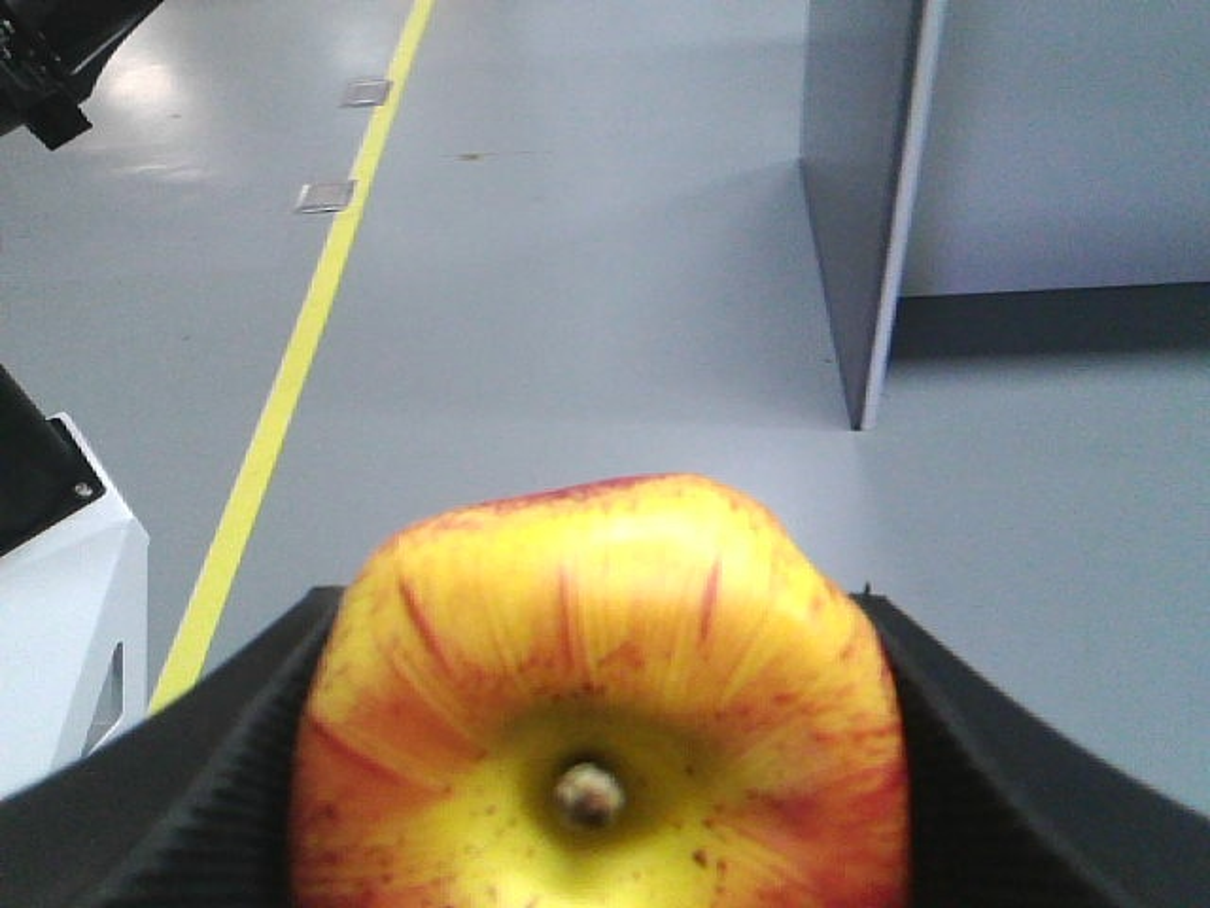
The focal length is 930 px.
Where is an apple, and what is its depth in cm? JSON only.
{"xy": [594, 695], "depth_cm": 9.0}
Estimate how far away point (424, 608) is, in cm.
9.2
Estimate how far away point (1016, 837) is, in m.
0.075
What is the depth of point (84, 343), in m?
1.860
